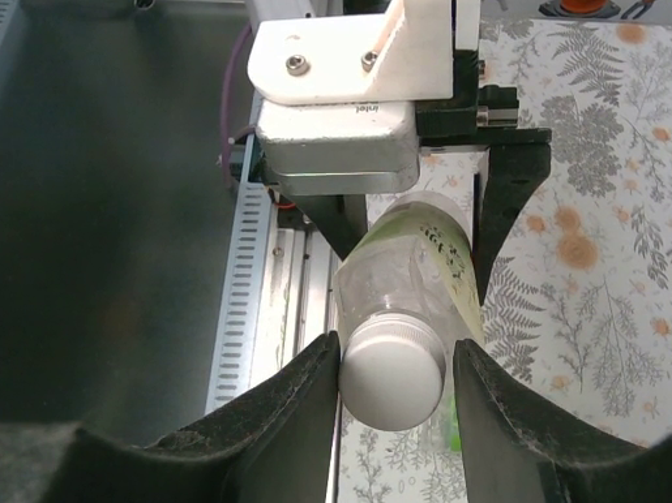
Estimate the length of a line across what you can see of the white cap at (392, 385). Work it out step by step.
Actual size ≈ 3.3 cm
Edge pixels: (392, 313), (392, 430)
Size in pixels = 430 - 313 = 117 px
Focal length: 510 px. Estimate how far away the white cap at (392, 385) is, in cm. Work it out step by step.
Distance = focal length * actual size / size in pixels = 510 * 3.3 / 117 = 14.4 cm
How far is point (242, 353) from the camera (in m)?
0.522
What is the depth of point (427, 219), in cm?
22.0
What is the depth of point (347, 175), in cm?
14.2
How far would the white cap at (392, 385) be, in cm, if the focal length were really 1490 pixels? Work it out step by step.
Distance = focal length * actual size / size in pixels = 1490 * 3.3 / 117 = 42.0 cm
